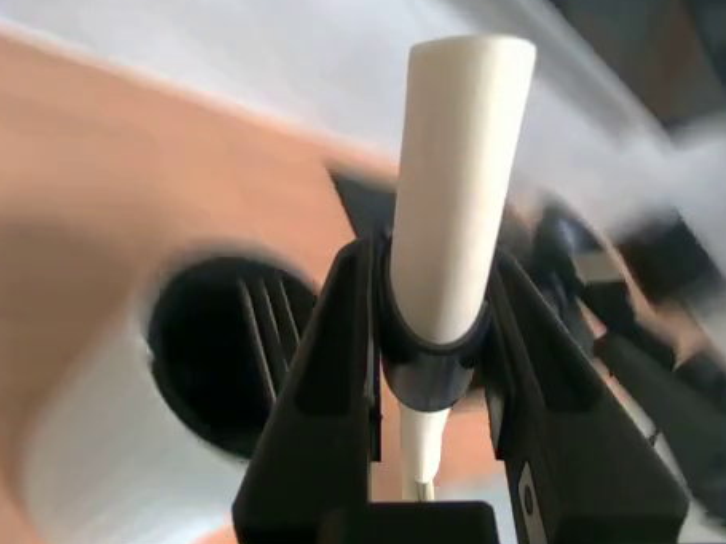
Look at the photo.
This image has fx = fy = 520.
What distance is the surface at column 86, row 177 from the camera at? 512 millimeters
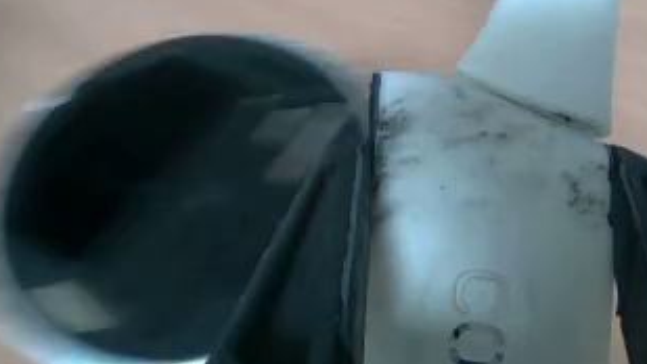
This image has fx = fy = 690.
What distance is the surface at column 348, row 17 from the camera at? 599 millimeters
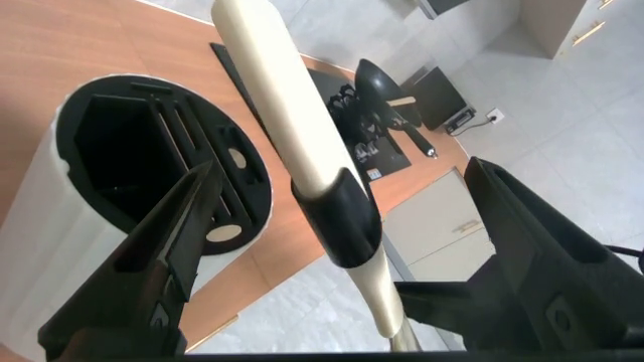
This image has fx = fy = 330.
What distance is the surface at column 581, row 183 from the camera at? 1664 millimeters
